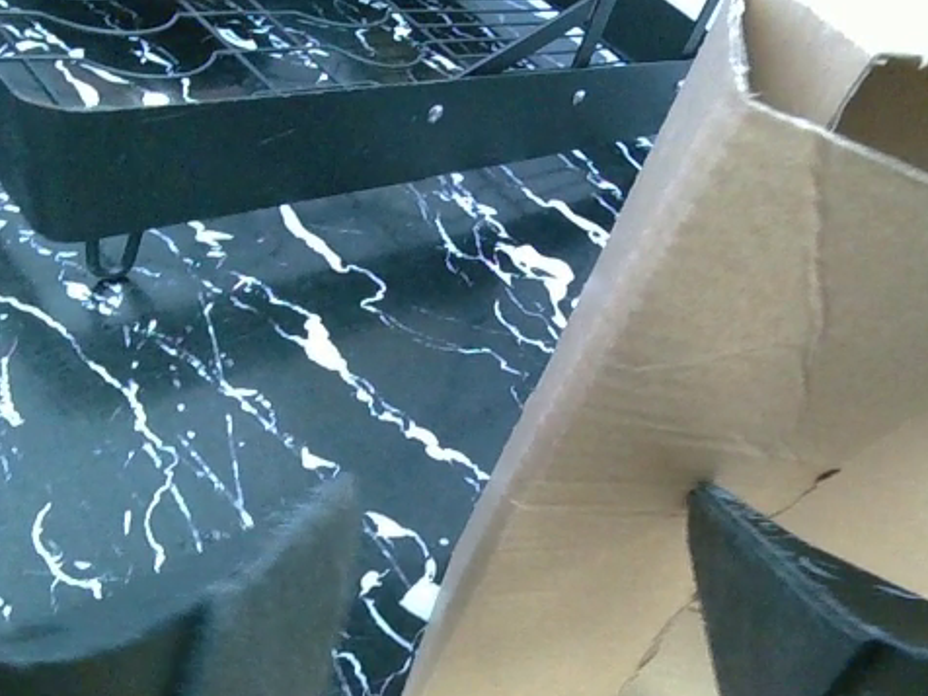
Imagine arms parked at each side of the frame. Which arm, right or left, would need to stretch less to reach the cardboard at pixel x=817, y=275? Right
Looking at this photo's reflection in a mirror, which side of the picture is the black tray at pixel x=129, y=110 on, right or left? Right
